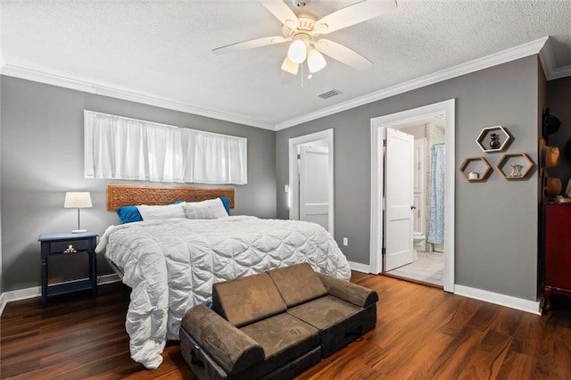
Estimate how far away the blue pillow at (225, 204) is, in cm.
452.3
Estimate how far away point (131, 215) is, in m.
3.473
